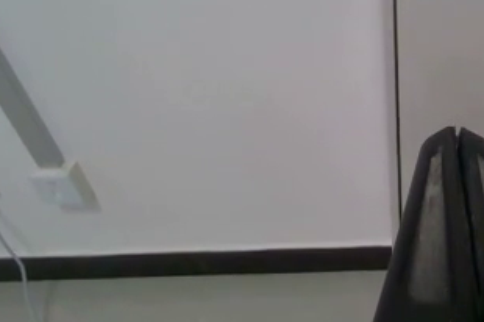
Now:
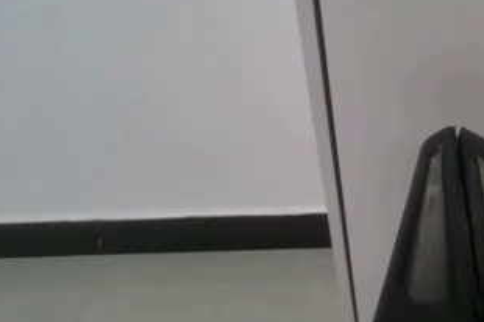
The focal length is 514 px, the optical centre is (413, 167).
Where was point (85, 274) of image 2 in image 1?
[198, 293]
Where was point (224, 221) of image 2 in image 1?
[300, 254]
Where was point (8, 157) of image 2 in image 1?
[154, 213]
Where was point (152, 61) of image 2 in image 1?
[264, 153]
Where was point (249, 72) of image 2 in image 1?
[328, 159]
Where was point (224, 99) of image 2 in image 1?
[309, 175]
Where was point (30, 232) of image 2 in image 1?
[159, 263]
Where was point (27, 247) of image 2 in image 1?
[155, 274]
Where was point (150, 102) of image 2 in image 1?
[259, 178]
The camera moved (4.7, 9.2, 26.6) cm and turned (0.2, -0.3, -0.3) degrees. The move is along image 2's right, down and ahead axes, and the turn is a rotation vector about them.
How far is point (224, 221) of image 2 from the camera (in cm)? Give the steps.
Same point in image 1: (300, 254)
Lens distortion: small
Without the rotation = (300, 254) rotated by (-0.2, 0.3, 0.3) degrees = (302, 255)
Disparity in x = 302 - 224 = 78 px
Pixels from centre = 302 - 413 = -111 px
Depth = (focal length * move right - pixels from centre * move ahead) / disparity = (514 * 4.7 - (-111) * 26.6) / 78 = (2415.8 - (-2952.6)) / 78 = 5368.4 / 78 = 68.8 cm
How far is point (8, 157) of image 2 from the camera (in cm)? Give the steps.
Same point in image 1: (154, 213)
Lens distortion: small
Without the rotation = (154, 213) rotated by (-0.2, 0.3, 0.3) degrees = (157, 213)
Disparity in x = 157 - 8 = 149 px
Pixels from centre = 157 - 413 = -256 px
Depth = (focal length * move right - pixels from centre * move ahead) / disparity = (514 * 4.7 - (-256) * 26.6) / 149 = (2415.8 - (-6809.6)) / 149 = 9225.4 / 149 = 61.9 cm
